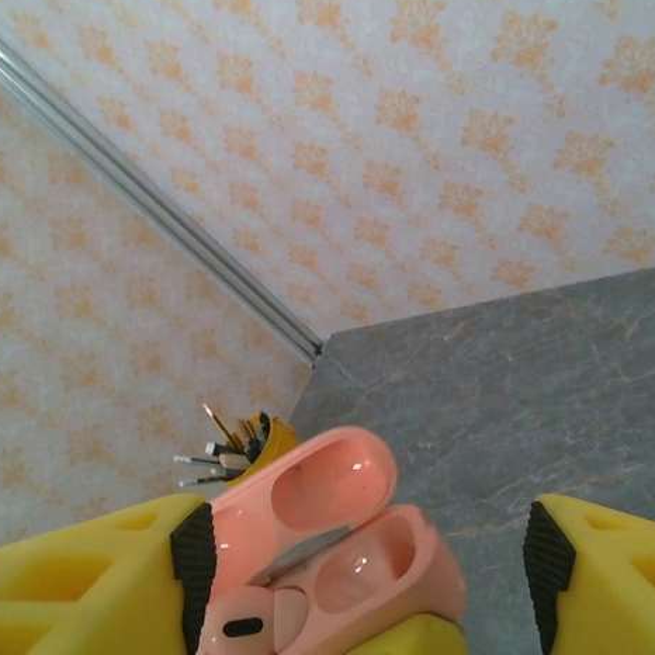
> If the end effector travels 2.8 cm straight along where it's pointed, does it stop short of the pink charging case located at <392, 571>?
No
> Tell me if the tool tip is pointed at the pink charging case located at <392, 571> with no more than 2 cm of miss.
No
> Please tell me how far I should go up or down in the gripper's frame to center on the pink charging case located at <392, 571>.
Down 3.2 cm
